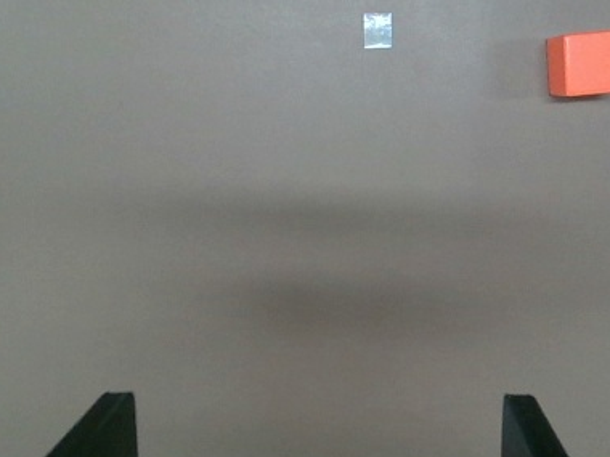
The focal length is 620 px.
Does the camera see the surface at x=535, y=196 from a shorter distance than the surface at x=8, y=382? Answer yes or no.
yes

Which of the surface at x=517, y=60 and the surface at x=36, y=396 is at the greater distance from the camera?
the surface at x=36, y=396

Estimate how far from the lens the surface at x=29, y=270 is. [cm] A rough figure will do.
60 cm

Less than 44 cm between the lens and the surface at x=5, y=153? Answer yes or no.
no

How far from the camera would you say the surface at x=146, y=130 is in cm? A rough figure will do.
56 cm

